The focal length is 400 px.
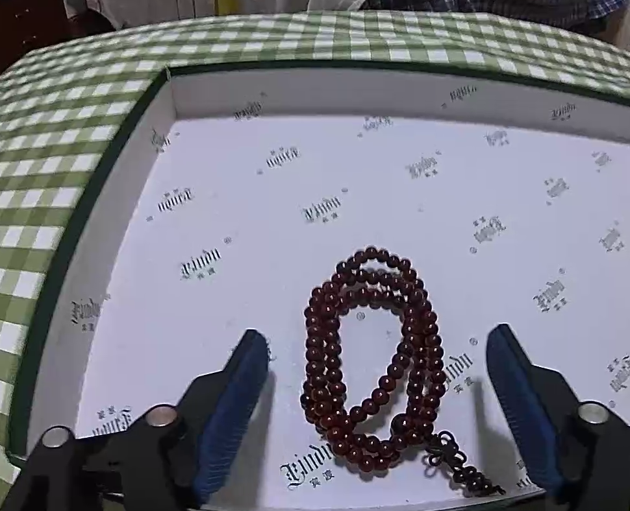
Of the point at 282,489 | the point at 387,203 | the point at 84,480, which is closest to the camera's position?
the point at 84,480

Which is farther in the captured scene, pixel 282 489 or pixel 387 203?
pixel 387 203

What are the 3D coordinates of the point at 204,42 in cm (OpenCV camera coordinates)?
(-10.1, -17.9, 29.9)

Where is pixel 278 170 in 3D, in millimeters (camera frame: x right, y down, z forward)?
(-18, -42, 195)

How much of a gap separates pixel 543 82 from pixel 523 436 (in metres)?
0.210

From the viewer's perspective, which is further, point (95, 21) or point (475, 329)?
point (95, 21)

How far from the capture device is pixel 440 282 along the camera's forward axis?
0.155 m

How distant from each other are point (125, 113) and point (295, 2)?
30.0cm

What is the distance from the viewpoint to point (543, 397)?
0.244 feet

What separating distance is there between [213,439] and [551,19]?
1.117m

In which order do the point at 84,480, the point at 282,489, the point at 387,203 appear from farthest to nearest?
the point at 387,203 → the point at 282,489 → the point at 84,480

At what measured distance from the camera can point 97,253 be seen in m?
0.151

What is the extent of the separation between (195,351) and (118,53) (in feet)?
0.978

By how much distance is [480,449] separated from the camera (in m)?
0.115

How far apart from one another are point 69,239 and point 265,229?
0.085 metres

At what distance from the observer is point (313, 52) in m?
0.275

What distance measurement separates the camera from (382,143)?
206 millimetres

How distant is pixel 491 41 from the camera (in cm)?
34.3

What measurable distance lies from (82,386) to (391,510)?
0.393 feet

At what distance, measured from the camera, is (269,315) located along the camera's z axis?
14.9 centimetres

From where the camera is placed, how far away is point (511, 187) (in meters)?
0.186

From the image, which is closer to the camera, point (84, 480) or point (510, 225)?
point (84, 480)

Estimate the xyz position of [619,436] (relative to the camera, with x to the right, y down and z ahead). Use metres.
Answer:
(0.059, 0.038, 0.057)
